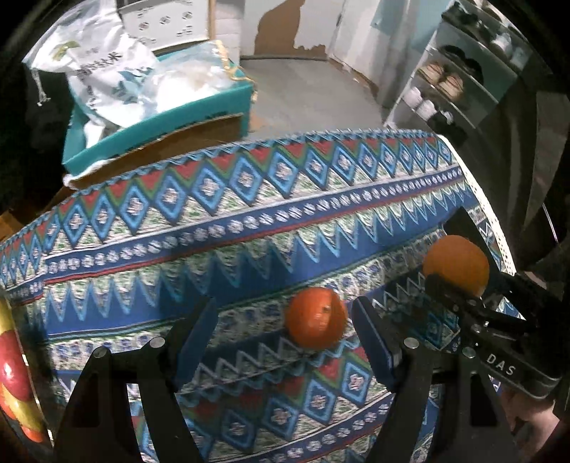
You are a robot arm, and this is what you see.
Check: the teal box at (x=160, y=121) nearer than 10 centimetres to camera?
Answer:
No.
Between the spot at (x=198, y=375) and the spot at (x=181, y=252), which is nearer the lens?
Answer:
The closer one is the spot at (x=198, y=375).
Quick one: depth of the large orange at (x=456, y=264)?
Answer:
Close to 12.1 centimetres.
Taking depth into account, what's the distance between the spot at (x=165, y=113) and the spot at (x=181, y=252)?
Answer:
Approximately 23.5 centimetres.
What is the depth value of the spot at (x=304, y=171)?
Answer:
Estimated at 20.7 centimetres.
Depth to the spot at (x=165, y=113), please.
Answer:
I'd say 25.1 centimetres.
